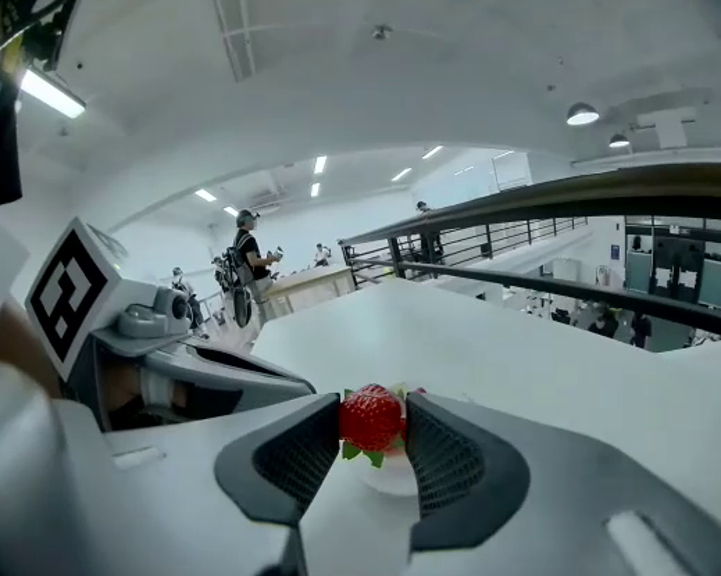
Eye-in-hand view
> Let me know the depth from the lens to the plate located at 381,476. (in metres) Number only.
0.17
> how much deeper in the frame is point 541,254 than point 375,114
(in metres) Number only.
1.37
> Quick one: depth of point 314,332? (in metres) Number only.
0.61
